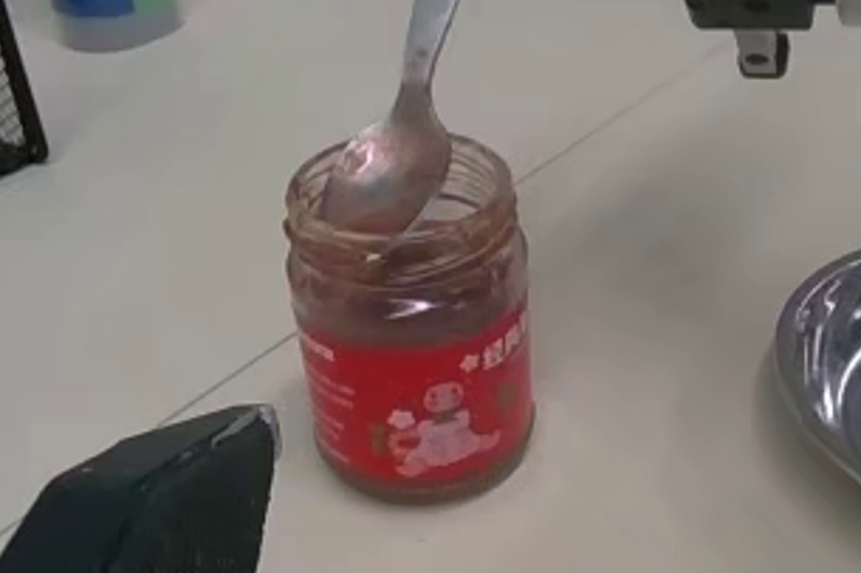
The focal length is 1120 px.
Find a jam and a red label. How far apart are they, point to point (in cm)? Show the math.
Jam: pixel (416, 340), depth ≈ 24.9 cm
Red label: pixel (405, 416), depth ≈ 25.9 cm
Difference across the image ≈ 1.8 cm
Depth difference = 25.9 − 24.9 = 1.0 cm
Distance = √(difference across the image² + depth difference²) = √(1.8² + 1.0²) = 2.1 cm
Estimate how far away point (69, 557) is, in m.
0.07
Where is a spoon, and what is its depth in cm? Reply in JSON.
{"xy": [390, 170], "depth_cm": 25.4}
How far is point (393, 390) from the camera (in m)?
0.26
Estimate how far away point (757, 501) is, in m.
0.28
